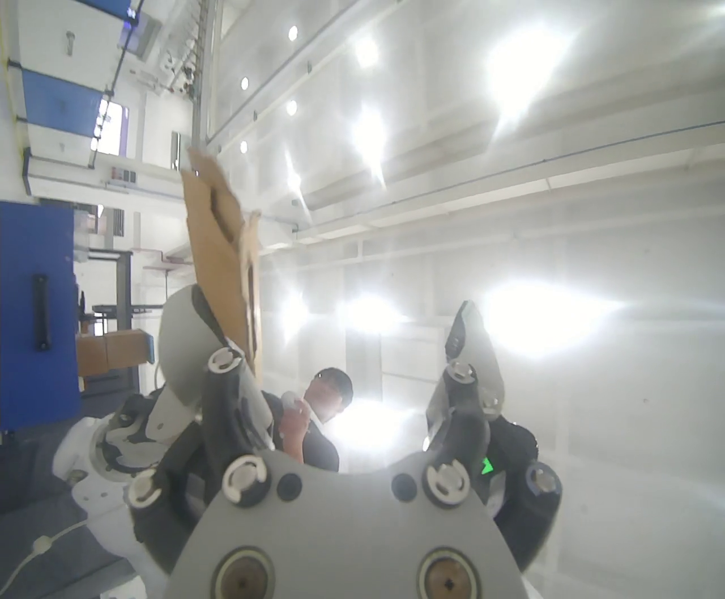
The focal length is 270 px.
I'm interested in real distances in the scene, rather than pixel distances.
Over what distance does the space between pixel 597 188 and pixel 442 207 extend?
2424 mm

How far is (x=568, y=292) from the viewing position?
3740 millimetres

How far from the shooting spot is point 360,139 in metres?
5.024

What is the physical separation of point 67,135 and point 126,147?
1.430 metres

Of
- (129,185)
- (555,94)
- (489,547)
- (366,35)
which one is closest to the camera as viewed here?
(489,547)

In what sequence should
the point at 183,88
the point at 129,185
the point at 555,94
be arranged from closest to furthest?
the point at 555,94 → the point at 129,185 → the point at 183,88

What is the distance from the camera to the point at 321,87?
4.708 m

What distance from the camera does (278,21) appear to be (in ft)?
14.880

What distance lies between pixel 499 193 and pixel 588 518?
491.0 centimetres

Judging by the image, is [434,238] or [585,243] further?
[434,238]

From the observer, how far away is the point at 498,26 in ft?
10.431

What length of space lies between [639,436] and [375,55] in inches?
247.76

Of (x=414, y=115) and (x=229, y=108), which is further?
(x=229, y=108)

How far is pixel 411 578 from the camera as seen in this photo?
0.044m

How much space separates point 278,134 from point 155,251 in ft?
13.471

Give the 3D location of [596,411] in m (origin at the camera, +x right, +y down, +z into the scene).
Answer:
(3.132, 1.441, 3.292)

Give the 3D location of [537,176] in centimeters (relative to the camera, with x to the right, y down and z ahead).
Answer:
(299.7, -197.6, 424.4)

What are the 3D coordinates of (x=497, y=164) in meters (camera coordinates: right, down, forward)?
(2.445, -2.258, 4.462)

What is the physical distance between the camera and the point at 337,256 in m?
6.803

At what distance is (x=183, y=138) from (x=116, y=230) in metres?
2.541

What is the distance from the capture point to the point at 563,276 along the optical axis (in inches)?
150.93

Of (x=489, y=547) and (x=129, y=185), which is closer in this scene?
(x=489, y=547)

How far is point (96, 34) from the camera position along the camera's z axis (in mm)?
2472
